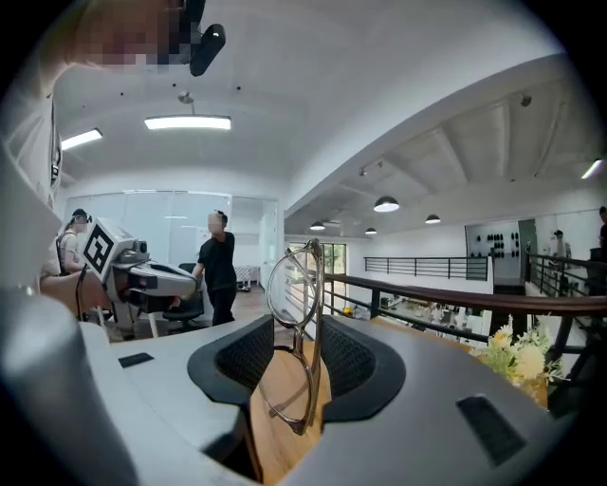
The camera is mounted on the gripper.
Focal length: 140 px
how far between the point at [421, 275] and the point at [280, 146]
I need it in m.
7.95 m.
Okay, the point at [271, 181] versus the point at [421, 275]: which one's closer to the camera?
The point at [271, 181].
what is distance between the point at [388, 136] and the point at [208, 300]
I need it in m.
3.56 m.
